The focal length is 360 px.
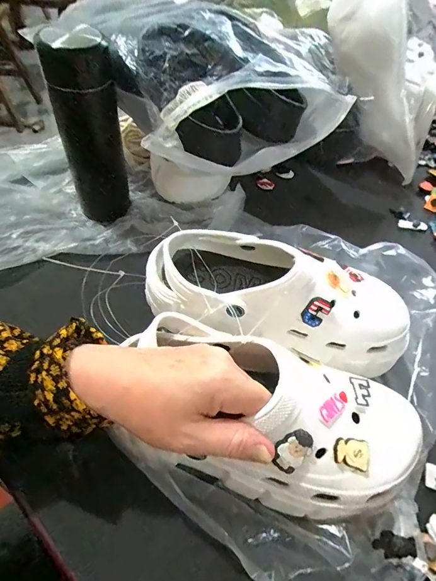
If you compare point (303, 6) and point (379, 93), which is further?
point (303, 6)

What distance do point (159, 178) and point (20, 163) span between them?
0.621 feet

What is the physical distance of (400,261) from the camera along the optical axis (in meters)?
0.369

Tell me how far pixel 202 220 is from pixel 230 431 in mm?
302

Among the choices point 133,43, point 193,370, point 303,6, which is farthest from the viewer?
point 303,6

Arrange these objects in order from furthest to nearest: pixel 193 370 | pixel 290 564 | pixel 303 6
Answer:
1. pixel 303 6
2. pixel 290 564
3. pixel 193 370

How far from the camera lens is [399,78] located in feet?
1.538

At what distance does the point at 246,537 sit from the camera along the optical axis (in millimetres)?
253

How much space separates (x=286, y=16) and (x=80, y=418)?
1.377 meters

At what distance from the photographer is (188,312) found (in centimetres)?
31.2

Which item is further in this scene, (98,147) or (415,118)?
(415,118)

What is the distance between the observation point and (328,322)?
0.309 m

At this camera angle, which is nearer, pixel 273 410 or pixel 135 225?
pixel 273 410

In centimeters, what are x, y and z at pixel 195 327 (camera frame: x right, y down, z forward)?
(-1.8, 3.0, 29.1)

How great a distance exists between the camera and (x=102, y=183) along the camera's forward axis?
0.436 m

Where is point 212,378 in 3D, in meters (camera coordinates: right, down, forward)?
(-0.004, 0.052, 0.213)

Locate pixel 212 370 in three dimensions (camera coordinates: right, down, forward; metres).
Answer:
(-0.004, 0.049, 0.217)

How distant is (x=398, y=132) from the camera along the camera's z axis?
1.686 feet

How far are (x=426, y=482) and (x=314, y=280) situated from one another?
206 millimetres

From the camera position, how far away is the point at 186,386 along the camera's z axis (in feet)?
0.693

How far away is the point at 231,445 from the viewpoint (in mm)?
213

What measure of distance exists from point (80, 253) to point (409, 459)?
1.248ft

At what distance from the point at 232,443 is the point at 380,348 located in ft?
0.574
